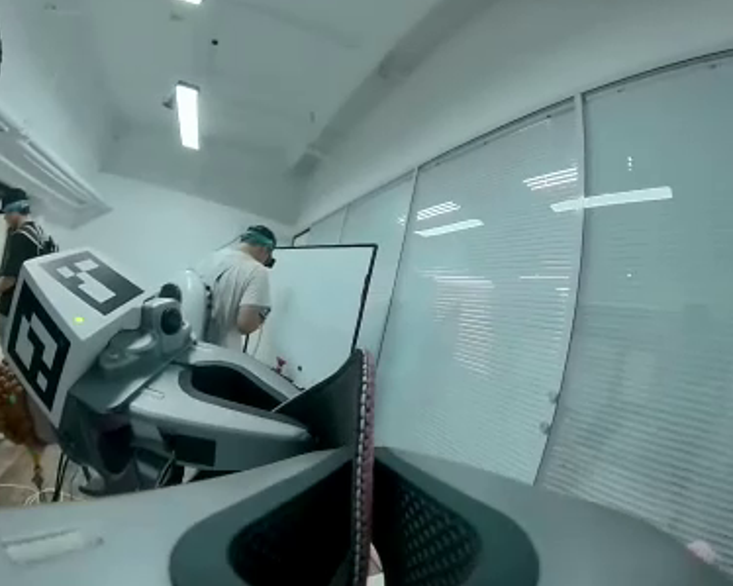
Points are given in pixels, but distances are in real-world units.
Pixel column 334, row 351 and pixel column 530, row 242: distance?
114 cm.
Of pixel column 342, row 91 and pixel column 585, row 79, which one is farther from the camera?
Pixel column 342, row 91.
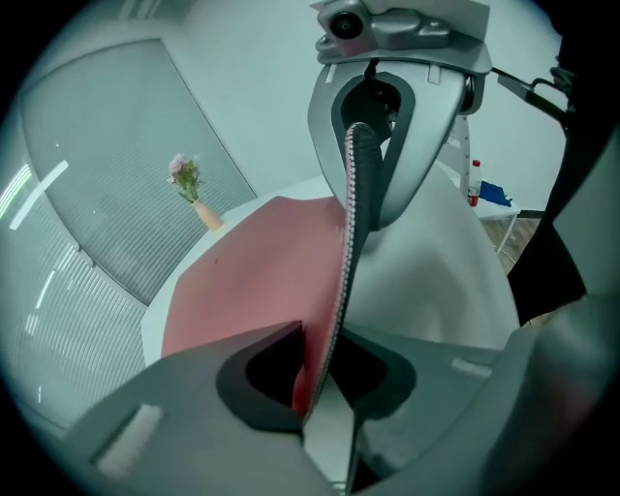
Pixel column 225, row 220 and pixel column 177, row 249: distance?
46 cm.
Of pixel column 328, row 133 and pixel column 225, row 220, which one is farther from the camera?
Pixel column 225, row 220.
